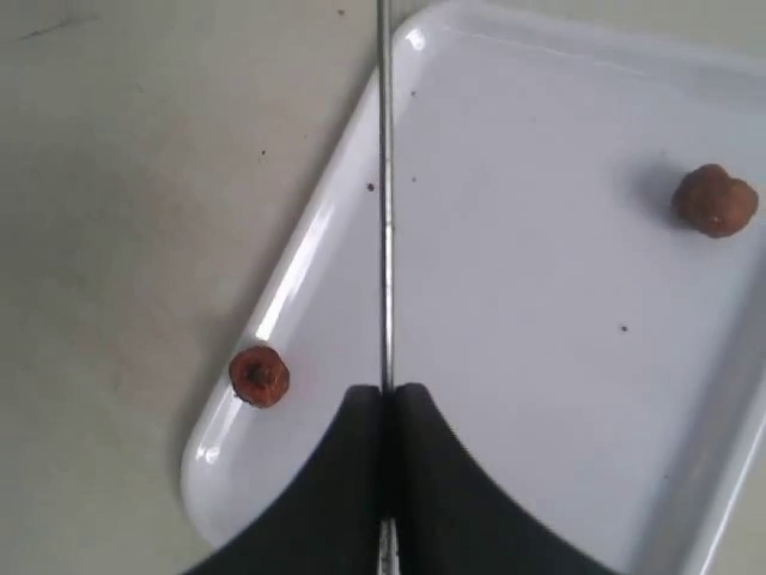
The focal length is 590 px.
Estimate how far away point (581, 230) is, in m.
0.235
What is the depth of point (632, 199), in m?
0.231
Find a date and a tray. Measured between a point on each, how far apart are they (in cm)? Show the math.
Date: pixel (261, 377), depth ≈ 25.1 cm
Tray: pixel (539, 358), depth ≈ 22.8 cm
Difference in the image plane ≈ 11.2 cm
Depth difference = 25.1 - 22.8 = 2.3 cm
Straight-line distance = sqrt(difference in the image plane^2 + depth difference^2) = sqrt(11.2^2 + 2.3^2) = 11.4 cm
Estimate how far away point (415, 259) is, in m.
0.256
